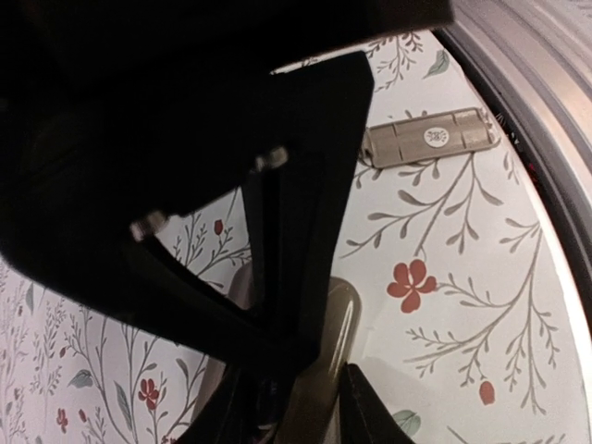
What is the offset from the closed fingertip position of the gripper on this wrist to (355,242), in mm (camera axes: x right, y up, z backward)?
(24, 42, -31)

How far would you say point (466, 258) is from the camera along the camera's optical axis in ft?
0.342

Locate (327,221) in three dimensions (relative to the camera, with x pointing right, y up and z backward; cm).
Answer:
(0.7, -0.1, -6.5)

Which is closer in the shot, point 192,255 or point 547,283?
point 547,283

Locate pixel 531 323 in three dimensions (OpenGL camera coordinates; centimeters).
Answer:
(8.3, -3.7, -8.5)

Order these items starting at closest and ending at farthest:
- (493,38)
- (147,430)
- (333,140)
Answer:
(333,140) < (147,430) < (493,38)

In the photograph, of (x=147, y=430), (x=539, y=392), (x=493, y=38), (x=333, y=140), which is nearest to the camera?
(x=333, y=140)

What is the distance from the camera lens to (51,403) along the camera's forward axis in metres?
0.150

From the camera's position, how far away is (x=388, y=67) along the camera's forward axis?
15.9 cm

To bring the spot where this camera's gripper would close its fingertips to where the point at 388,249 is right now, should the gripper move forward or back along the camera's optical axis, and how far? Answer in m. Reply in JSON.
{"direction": "forward", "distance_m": 0.024}

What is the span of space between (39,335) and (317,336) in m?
0.239

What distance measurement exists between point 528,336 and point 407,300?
0.158 feet

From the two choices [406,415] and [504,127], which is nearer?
[406,415]

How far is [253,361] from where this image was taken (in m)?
0.070

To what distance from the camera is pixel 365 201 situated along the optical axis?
130 mm

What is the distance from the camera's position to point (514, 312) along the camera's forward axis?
0.089 meters

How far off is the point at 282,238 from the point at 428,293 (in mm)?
67

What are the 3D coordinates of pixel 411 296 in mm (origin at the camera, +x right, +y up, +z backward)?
(43, -28, -107)

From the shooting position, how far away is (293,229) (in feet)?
0.215

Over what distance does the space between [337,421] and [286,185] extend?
0.261ft

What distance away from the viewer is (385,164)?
0.131 m

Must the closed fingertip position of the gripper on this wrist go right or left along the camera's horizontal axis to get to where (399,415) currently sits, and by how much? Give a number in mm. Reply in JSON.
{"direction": "right", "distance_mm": 36}

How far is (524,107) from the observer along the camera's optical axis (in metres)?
0.119

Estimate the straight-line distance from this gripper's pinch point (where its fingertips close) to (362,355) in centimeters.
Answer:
2.7

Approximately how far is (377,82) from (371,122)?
29 millimetres

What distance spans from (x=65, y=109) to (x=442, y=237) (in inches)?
4.69

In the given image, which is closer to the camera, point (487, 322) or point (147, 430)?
point (487, 322)
